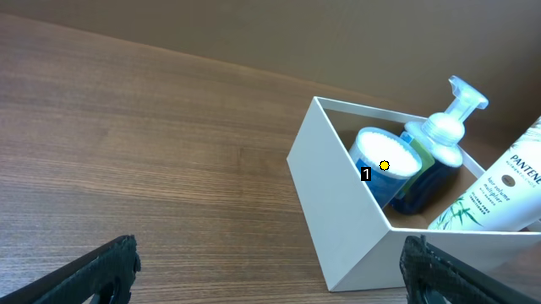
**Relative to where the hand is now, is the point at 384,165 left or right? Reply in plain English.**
To grasp the point at 384,165, the jaws have to slide right.

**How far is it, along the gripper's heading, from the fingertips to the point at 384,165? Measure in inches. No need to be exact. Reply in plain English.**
The fingertips would come level with the point at 384,165 after a forward move of 8 in.

